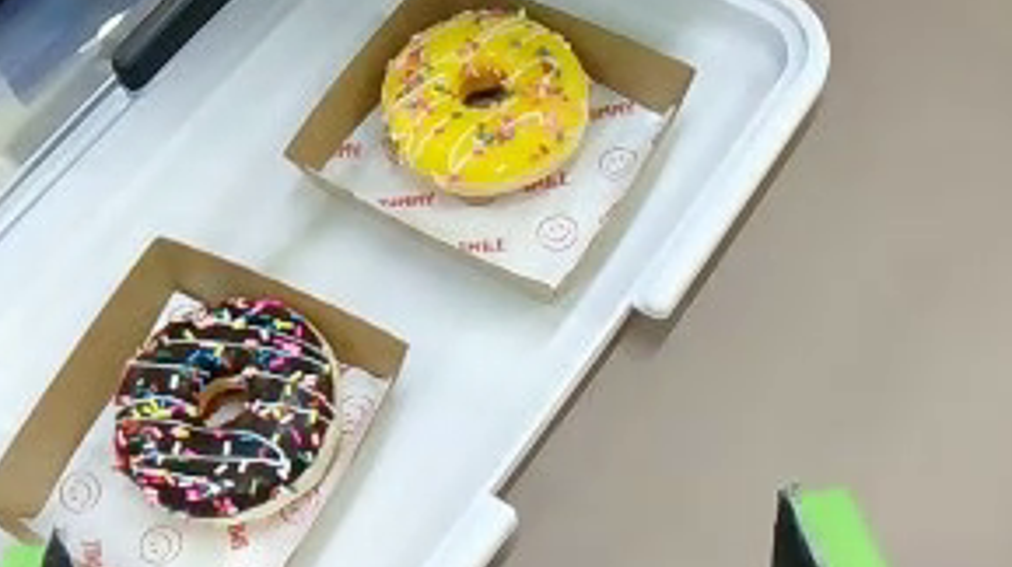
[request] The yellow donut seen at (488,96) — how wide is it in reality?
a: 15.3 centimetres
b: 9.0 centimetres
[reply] b
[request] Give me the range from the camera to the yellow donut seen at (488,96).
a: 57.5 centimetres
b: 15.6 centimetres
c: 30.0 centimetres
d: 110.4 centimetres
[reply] a
